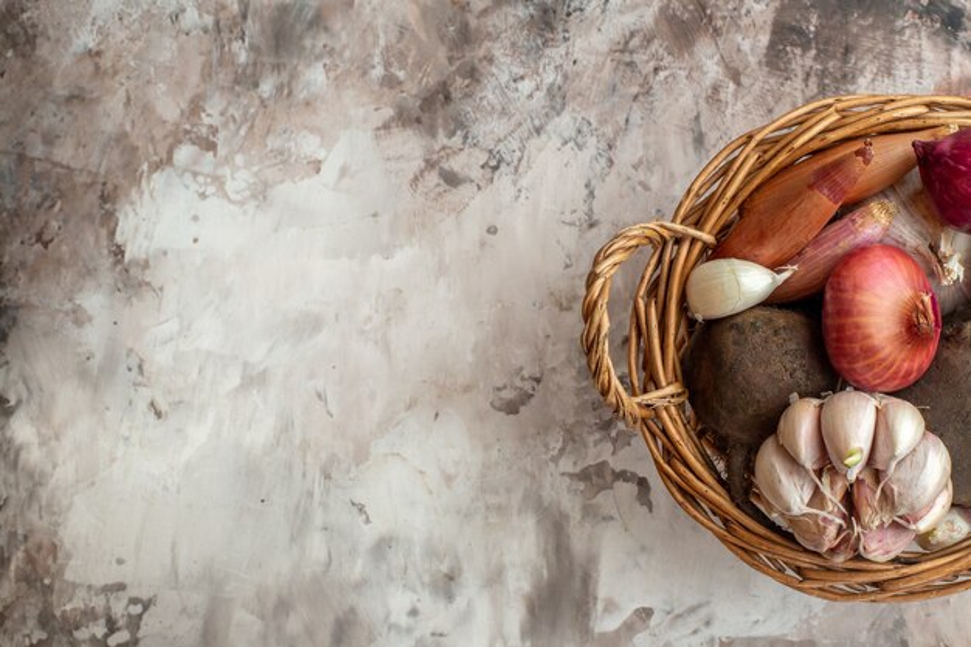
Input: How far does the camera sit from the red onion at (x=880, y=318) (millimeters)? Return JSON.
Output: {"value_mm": 488}
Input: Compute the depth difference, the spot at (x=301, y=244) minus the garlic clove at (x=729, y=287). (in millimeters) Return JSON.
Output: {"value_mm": 101}
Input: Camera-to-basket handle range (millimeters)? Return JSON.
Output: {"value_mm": 501}
